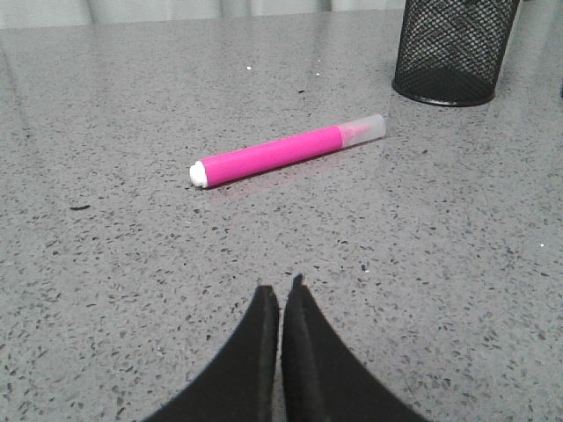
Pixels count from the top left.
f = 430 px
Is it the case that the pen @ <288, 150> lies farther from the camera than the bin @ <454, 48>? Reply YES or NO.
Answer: NO
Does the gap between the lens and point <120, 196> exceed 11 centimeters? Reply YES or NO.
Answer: YES
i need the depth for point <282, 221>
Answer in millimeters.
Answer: The depth is 217 millimeters.
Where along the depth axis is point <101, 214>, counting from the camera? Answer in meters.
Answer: Estimated at 0.221 meters.
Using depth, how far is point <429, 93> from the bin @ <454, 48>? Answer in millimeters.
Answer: Straight line: 35 millimeters.
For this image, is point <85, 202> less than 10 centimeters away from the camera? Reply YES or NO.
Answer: NO
